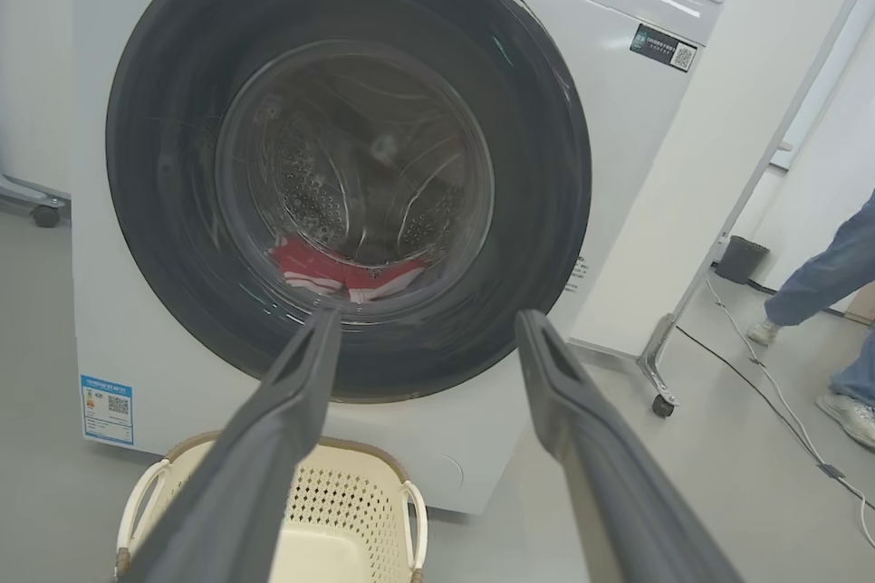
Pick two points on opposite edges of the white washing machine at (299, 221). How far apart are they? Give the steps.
Physical span ≈ 59.9 cm
Opposite edges: (72, 221), (622, 221)
Span in the image = 622 - 72 = 550 px
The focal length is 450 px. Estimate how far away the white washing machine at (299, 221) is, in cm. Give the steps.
Distance from the camera = focal length · physical span / span in the image = 450 · 59.9 / 550 = 49.0 cm
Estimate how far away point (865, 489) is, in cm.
115.8
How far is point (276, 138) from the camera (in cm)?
49.5
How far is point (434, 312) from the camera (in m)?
0.51
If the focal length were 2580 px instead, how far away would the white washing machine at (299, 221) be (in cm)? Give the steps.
Distance from the camera = focal length · physical span / span in the image = 2580 · 59.9 / 550 = 281.0 cm
